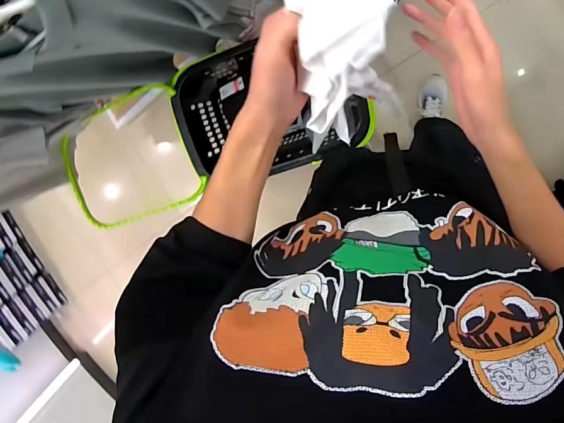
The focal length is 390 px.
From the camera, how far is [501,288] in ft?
0.910

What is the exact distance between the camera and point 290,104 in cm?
34.8

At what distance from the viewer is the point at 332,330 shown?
0.269m

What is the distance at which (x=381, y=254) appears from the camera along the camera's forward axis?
34.5cm

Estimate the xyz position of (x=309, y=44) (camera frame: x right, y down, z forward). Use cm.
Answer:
(1.9, -12.2, 26.5)

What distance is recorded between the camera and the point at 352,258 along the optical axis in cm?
34.3

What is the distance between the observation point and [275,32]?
280 millimetres

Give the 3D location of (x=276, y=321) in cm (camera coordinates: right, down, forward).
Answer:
(-0.5, 8.5, 29.1)

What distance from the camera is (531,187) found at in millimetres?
325

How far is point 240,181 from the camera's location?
1.240 ft

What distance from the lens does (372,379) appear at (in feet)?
0.753

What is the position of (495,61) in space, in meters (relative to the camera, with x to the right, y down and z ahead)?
(0.195, -0.135, 0.297)

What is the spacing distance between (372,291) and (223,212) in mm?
171

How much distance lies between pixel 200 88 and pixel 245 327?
89.5 centimetres
